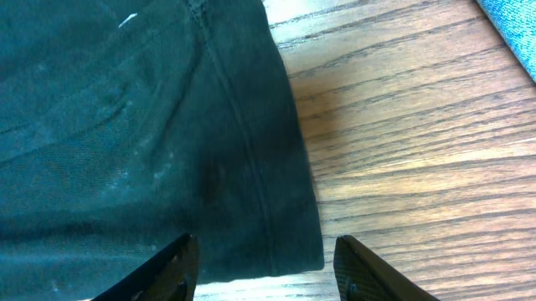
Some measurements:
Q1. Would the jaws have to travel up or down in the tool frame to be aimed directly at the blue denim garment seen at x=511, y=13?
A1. up

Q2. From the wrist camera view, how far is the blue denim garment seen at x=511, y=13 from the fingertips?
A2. 117 millimeters

